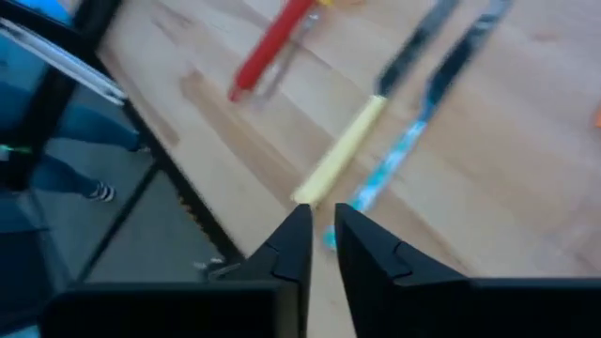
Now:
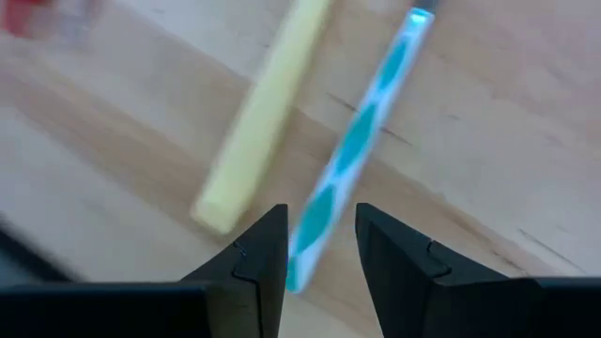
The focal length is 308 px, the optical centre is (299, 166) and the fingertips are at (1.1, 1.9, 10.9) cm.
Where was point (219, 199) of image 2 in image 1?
[306, 191]
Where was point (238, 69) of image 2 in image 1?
[331, 133]
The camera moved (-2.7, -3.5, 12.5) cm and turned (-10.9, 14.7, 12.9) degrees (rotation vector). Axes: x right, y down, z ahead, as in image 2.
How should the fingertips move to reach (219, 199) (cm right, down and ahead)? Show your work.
Match in image 1: (306, 191)
Lens distortion: small
Corrected for the turn = (306, 191) rotated by (10.9, -14.7, -12.9) degrees = (225, 139)
Parallax in y = 139 - 199 = -60 px
Pixels from centre = 139 - 166 = -27 px
Depth = (focal length × move down - pixels from centre × move ahead) / parallax = (308 × (-3.5) - (-27) × 12.5) / (-60) = (-1078 - (-337.5)) / (-60) = -740.5 / (-60) = 12.3 cm
Right of the camera = (x - centre x) × depth / focal length = (219 - 299) × 12.3 / 308 = -3.2 cm
Down from the camera = (y - centre y) × depth / focal length = (199 - 166) × 12.3 / 308 = 1.3 cm
From the fingertips = (right, down, depth) - fingertips = (-3.2, 1.3, 12.3) - (1.1, 1.9, 10.9) = (-4.3, -0.6, 1.4) cm
Between the fingers? no
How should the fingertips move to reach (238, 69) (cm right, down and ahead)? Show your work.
Match in image 1: (331, 133)
Lens distortion: small
Corrected for the turn = (331, 133) rotated by (10.9, -14.7, -12.9) degrees = (236, 74)
Parallax in y = 74 - 69 = 5 px, too small to triangulate
Depth by eye ≈ 13.0 cm
Right of the camera = (x - centre x) × depth / focal length = (238 - 299) × 13.0 / 308 = -2.6 cm
Down from the camera = (y - centre y) × depth / focal length = (69 - 166) × 13.0 / 308 = -4.1 cm
From the fingertips = (right, down, depth) - fingertips = (-2.6, -4.1, 13.0) - (1.1, 1.9, 10.9) = (-3.7, -6.0, 2.1) cm
Between the fingers? no
